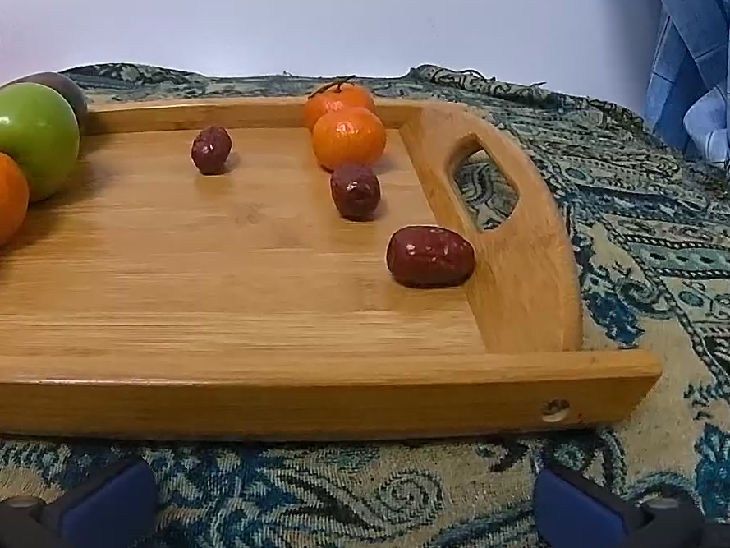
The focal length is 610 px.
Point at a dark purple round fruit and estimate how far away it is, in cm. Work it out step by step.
Location: (355, 187)
Edge pixels: (355, 163), (355, 220)
Apparent size = 220 - 163 = 57 px
Actual size ~ 2.5 cm
Depth = focal length * actual size / apparent size = 610 * 2.5 / 57 = 26.8 cm
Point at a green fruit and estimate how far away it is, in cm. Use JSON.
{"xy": [26, 121], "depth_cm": 23.4}
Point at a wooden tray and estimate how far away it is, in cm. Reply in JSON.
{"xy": [158, 299], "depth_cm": 20.5}
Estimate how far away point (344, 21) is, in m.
0.645
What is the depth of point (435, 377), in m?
0.152
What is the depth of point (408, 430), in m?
0.163
